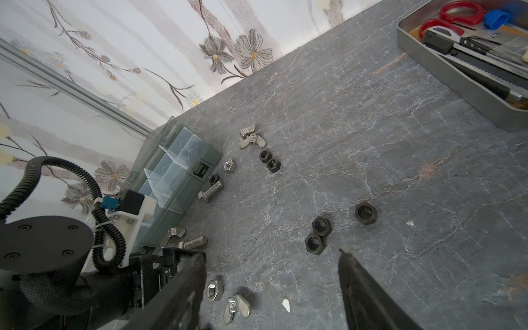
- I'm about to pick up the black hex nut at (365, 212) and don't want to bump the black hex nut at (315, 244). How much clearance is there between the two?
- 45 millimeters.
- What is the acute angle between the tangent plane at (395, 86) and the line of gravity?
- 90°.
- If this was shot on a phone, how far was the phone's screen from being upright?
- 45°.
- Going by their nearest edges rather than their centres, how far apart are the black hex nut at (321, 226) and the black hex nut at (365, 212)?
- 30 millimeters.
